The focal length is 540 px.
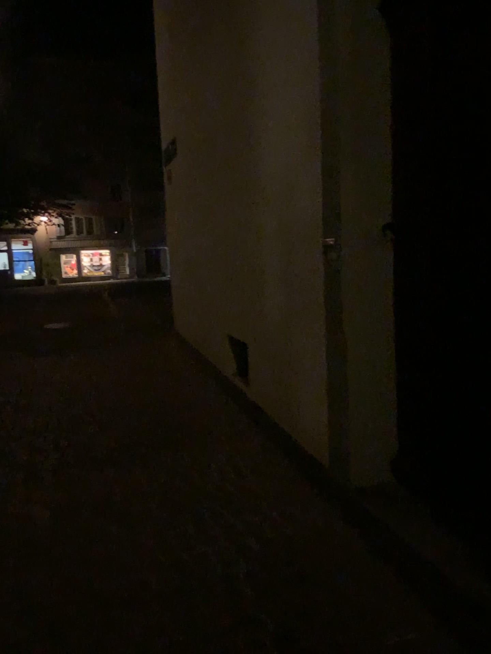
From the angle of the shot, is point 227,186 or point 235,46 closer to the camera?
point 235,46

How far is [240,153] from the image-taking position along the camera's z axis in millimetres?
4043

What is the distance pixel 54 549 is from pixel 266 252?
2.15m

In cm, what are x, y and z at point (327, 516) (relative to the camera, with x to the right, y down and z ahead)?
(42, 101, 279)

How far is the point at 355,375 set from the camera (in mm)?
2719

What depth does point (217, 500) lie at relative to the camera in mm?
3002

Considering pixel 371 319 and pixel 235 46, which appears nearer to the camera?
pixel 371 319

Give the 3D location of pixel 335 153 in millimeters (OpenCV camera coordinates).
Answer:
(421, -775, 2531)

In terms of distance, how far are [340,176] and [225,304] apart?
7.73ft

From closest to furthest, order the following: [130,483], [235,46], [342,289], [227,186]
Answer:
[342,289], [130,483], [235,46], [227,186]

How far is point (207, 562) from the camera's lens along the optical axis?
96.9 inches

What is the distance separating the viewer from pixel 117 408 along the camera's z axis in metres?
4.63

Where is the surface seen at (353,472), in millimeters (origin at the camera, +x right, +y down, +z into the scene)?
(555, 782, 2781)

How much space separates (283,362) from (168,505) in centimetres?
111

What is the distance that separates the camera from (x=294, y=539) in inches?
103

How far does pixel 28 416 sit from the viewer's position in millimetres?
4613

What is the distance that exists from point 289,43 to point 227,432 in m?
2.57

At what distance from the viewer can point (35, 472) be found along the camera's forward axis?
11.4 feet

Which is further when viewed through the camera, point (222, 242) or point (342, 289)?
point (222, 242)

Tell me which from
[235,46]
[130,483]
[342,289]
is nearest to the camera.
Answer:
[342,289]

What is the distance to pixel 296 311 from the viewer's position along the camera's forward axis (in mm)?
3213

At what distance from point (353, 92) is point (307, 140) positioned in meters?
0.40

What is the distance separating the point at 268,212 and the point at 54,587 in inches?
95.5
